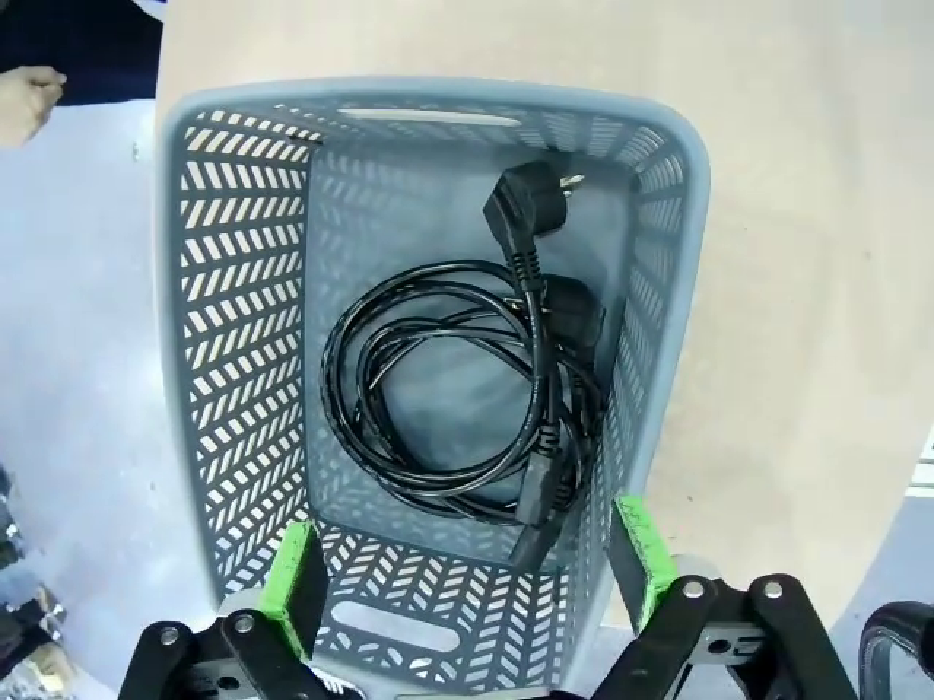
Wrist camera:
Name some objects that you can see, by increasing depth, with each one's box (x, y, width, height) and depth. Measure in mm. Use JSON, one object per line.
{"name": "black power cable", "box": [321, 210, 282, 359], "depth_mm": 273}
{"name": "gray plastic basket", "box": [158, 79, 551, 614], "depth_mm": 286}

